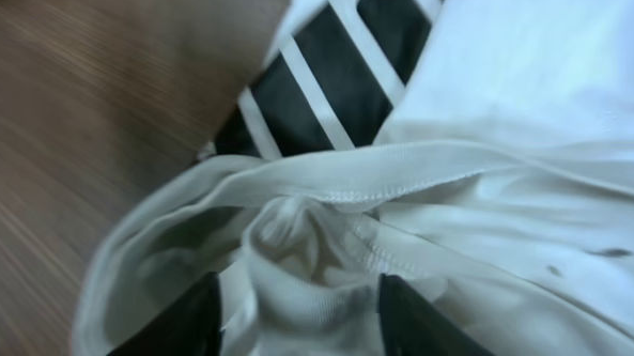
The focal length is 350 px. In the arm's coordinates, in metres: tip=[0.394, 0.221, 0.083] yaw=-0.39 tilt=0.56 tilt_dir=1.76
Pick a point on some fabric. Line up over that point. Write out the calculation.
Fabric: at (488, 205)
Going straight down, the gripper lands at: (356, 242)
Error right in the picture ≈ 0.056 m
Error up in the picture ≈ 0.019 m
Picture right, in the arm's axes = (cos(yaw), sin(yaw)) = (cos(-0.39), sin(-0.39)) = (0.925, -0.380)
Picture up, in the arm's axes = (-sin(yaw), cos(yaw)) = (0.380, 0.925)
Move = error right · picture right + error up · picture up = 0.056 · (0.925, -0.380) + 0.019 · (0.380, 0.925) = (0.059, -0.004) m
Target = tip + move = (0.394, 0.221) + (0.059, -0.004) = (0.453, 0.217) m
Length of the move = √(0.059² + (-0.004)²) = 0.059 m
Lined up already (within 0.02 m)? 0.059 ≥ 0.02, so no
